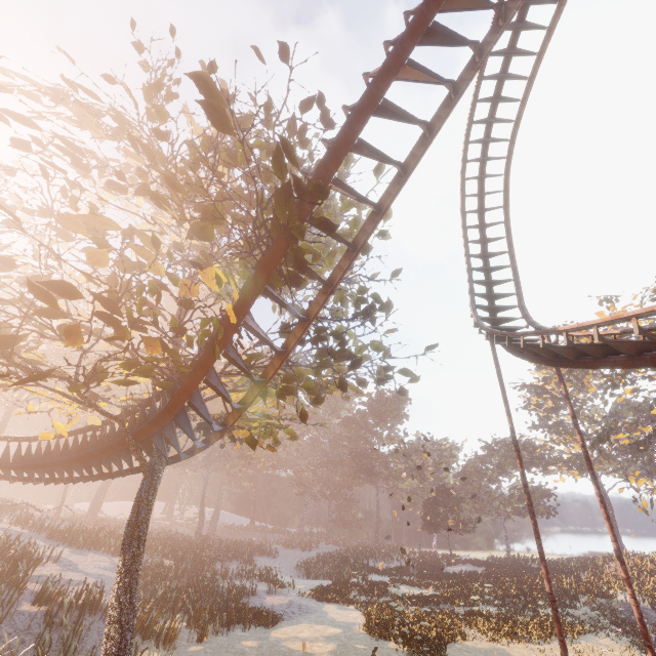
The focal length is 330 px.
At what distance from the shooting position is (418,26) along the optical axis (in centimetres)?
636

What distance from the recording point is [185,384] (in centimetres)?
793

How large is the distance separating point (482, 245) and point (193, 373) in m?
16.5

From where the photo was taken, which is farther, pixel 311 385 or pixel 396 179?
pixel 311 385

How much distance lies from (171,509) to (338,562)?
2047 inches

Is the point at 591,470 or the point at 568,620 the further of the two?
the point at 568,620

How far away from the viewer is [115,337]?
19.1ft

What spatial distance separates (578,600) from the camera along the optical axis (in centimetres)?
2525

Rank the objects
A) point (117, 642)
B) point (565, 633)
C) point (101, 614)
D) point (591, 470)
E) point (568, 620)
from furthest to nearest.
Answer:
point (568, 620), point (565, 633), point (101, 614), point (591, 470), point (117, 642)

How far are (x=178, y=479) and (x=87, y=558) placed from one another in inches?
2285

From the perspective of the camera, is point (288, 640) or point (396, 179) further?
point (288, 640)

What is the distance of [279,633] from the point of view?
1664 cm

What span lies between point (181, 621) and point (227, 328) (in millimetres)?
17478

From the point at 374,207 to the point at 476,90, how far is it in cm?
1273

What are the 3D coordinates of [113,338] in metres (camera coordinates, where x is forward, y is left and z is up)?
(5.84, 3.82, -0.19)

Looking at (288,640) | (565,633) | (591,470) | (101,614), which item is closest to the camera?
(591,470)

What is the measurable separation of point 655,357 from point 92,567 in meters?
31.4

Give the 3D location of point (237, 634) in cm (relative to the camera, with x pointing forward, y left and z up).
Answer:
(1630, 451, -1525)

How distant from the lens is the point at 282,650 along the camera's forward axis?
14727 millimetres

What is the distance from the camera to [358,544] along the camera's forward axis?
57500mm

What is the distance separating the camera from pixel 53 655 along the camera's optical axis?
10734 mm

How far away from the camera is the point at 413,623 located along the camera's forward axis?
17.6 m

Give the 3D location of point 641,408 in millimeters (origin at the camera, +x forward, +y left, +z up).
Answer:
(49469, -47227, -12135)
